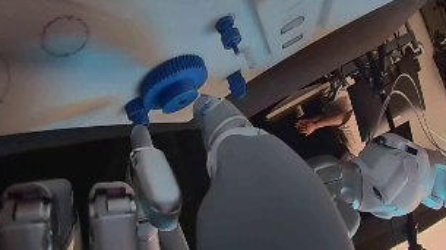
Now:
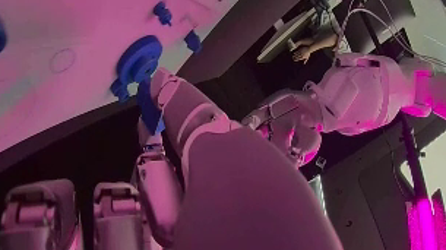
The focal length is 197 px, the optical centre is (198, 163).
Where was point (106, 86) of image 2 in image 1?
[120, 103]
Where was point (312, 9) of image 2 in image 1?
[327, 83]
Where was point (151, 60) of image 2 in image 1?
[191, 90]
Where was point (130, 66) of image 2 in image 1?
[163, 88]
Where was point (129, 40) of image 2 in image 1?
[171, 51]
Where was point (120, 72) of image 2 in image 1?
[146, 91]
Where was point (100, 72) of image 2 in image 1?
[117, 79]
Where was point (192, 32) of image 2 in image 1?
[239, 72]
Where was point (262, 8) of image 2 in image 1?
[302, 70]
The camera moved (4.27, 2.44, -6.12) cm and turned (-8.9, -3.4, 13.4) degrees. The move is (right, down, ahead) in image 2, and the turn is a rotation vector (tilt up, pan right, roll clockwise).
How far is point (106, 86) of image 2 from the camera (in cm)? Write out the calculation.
Match in image 1: (120, 103)
Lens distortion: too large to triangulate
Estimated depth ≈ 22.0 cm
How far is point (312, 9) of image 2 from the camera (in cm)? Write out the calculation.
Match in image 1: (327, 83)
Lens distortion: too large to triangulate
Estimated depth ≈ 119.9 cm
